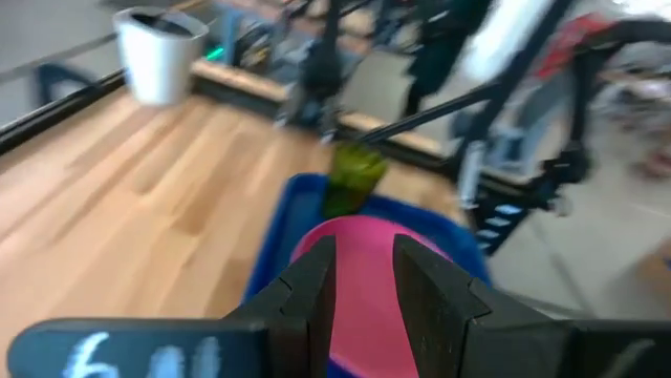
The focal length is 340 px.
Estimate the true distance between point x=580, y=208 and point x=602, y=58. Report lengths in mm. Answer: 3096mm.
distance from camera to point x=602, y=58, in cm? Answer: 74.3cm.
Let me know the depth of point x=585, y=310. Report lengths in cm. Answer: 211.0cm.
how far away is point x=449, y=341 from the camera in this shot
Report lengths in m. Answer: 0.067m.
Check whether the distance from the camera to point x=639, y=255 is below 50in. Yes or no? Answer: No.
